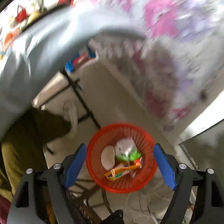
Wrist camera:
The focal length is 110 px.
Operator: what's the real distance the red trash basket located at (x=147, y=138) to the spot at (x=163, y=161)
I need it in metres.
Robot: about 0.220 m
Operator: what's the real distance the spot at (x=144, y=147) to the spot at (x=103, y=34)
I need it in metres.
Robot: about 0.324 m
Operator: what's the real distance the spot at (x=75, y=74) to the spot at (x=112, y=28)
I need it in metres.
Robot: about 1.217 m
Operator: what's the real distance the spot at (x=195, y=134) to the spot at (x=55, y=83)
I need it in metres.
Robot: about 1.372 m
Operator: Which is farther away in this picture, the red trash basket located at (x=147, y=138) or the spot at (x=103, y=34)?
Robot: the red trash basket located at (x=147, y=138)
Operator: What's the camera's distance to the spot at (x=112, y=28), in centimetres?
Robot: about 9.6 cm
